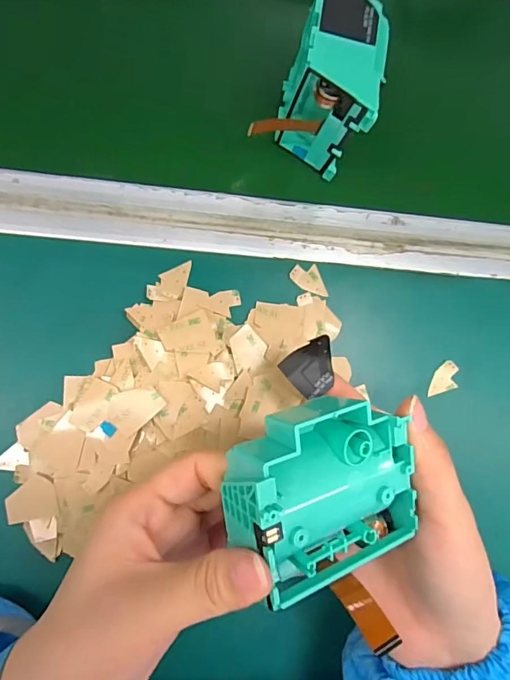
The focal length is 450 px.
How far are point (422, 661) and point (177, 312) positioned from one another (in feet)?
0.69

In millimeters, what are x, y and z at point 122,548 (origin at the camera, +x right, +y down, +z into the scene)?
(-52, 81, 173)

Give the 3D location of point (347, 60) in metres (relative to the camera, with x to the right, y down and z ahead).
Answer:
(0.045, -0.137, 0.227)

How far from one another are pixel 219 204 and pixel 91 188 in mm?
76

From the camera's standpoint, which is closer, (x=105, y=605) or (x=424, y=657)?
(x=105, y=605)

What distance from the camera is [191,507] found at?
196mm

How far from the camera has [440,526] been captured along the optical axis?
0.618 feet

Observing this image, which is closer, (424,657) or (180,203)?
(424,657)

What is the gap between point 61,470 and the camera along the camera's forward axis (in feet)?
0.81

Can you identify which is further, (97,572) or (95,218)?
(95,218)

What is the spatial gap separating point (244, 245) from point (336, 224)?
0.06 meters

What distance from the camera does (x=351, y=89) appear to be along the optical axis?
0.742ft

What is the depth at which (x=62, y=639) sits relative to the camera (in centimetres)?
16.5

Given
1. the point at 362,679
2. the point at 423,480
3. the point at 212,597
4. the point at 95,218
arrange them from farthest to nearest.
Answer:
the point at 95,218 → the point at 362,679 → the point at 423,480 → the point at 212,597

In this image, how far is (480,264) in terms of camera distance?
12.13 inches

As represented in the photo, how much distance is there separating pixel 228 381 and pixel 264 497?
0.11 metres

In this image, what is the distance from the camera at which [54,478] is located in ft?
0.81

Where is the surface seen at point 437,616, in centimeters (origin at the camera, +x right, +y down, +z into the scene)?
(7.7, 11.7, 19.2)

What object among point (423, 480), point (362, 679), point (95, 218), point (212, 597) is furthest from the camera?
point (95, 218)

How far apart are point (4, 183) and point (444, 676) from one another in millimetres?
335

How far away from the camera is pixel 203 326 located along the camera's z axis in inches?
10.25

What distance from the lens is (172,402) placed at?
9.86 inches
